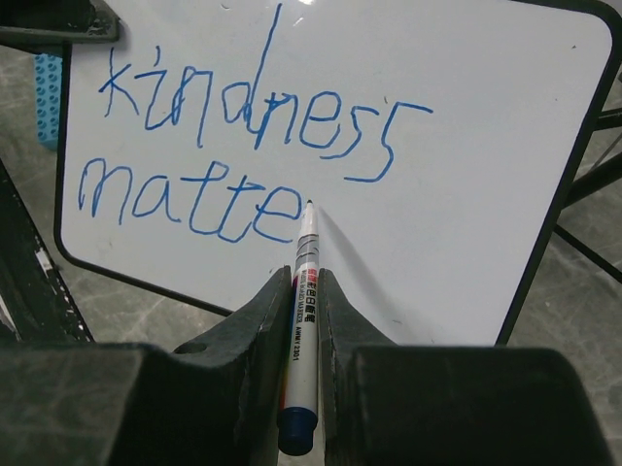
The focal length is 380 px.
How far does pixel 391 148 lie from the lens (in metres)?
0.200

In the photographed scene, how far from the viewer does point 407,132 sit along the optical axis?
19.6 centimetres

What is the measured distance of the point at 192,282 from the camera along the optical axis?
24.2 centimetres

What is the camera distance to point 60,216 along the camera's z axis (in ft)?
0.839

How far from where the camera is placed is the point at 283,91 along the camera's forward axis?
20.6cm

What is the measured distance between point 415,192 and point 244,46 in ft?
0.399

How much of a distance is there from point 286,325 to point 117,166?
180 mm

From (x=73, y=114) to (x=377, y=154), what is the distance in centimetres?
19.2

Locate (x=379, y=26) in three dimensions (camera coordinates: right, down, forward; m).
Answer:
(0.030, -0.102, 0.189)

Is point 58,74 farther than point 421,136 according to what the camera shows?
Yes

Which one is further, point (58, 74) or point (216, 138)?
point (58, 74)

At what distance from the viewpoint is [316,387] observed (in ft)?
0.309

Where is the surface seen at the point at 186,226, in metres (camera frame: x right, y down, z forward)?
(-0.082, -0.003, 0.236)

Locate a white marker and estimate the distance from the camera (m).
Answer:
[304, 301], 0.124 m

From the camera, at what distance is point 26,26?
0.727 feet

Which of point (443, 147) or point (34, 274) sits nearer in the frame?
point (443, 147)

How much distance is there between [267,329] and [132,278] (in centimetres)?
19.8

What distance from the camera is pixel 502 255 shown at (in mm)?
198
